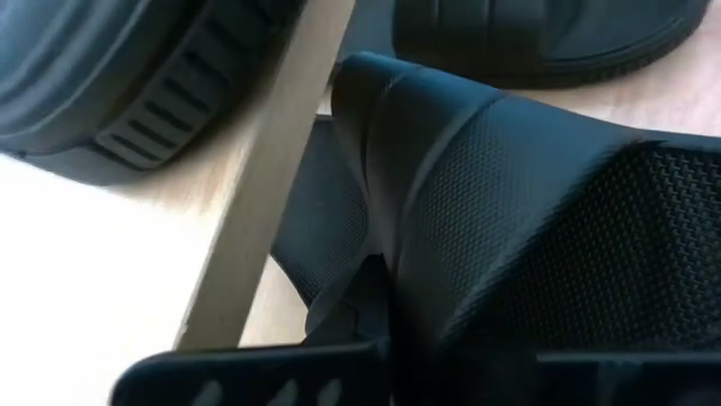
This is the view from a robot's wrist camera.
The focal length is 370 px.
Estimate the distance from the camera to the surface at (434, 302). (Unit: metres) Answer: Approximately 0.074 m.
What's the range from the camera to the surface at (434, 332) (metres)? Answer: Approximately 0.067 m.
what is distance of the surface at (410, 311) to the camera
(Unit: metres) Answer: Approximately 0.078 m.
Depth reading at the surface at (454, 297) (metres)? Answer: Approximately 0.072 m.
